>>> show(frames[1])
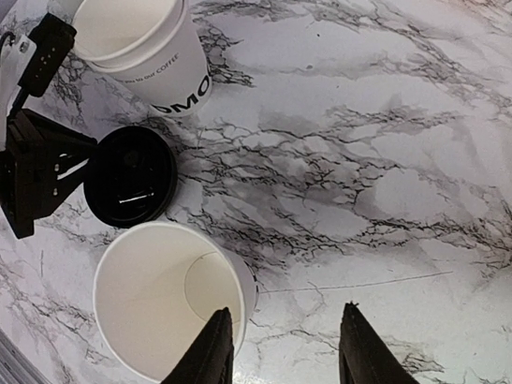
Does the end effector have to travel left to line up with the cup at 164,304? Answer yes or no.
Yes
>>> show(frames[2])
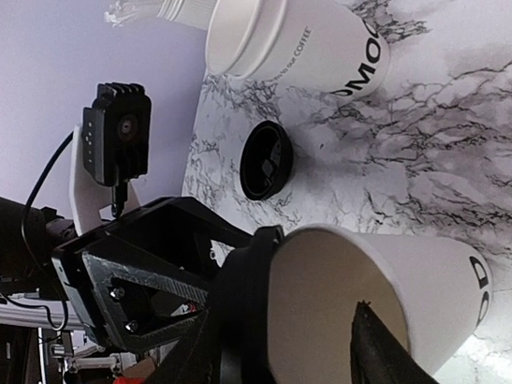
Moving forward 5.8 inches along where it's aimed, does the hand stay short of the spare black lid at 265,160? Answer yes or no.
Yes
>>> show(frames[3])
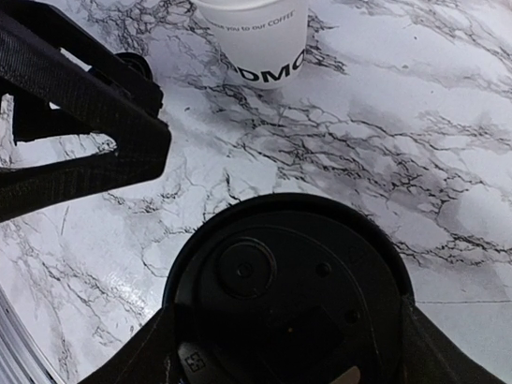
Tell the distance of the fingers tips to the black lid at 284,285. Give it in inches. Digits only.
0.6
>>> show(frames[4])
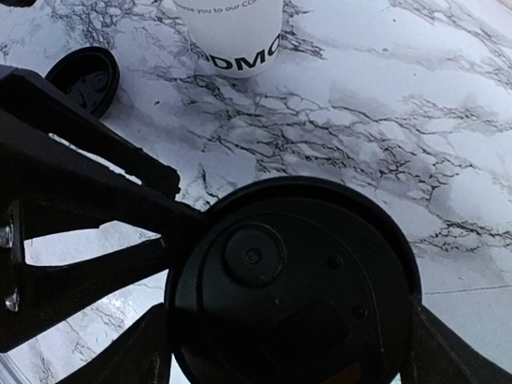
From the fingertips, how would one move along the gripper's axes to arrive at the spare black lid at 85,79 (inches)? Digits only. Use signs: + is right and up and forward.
[-7.4, +1.7, +8.2]
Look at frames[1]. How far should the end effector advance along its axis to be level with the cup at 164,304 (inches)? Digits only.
3.2
